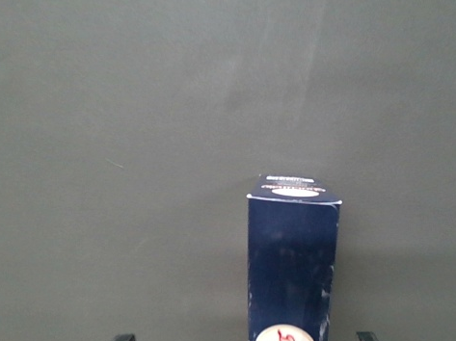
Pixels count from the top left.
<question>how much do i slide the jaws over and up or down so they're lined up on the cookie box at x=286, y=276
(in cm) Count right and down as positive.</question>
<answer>(1.8, -3.2)</answer>
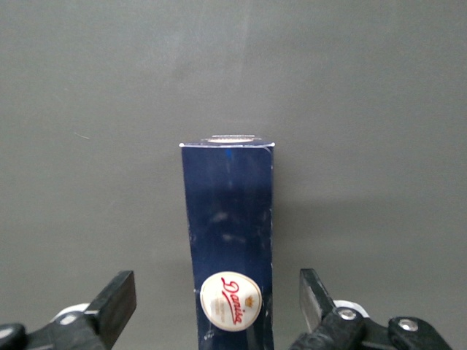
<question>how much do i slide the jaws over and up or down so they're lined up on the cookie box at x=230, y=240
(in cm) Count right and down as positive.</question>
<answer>(1.0, -3.9)</answer>
